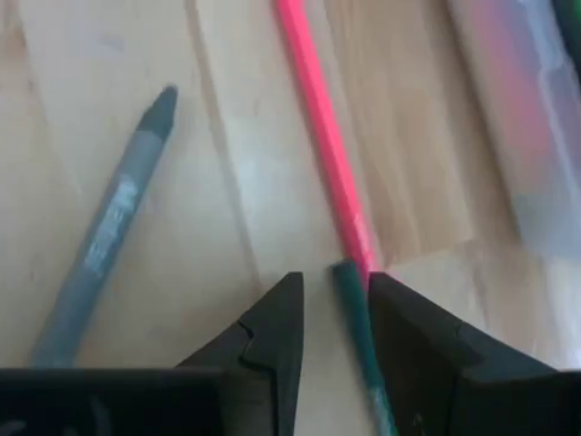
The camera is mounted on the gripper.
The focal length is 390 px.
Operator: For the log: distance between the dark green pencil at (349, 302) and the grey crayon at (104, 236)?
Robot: 7.1 cm
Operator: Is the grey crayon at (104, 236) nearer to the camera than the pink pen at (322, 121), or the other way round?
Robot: the grey crayon
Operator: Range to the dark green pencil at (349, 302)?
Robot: 12.1 cm
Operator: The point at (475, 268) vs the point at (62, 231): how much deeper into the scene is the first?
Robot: 5.1 cm
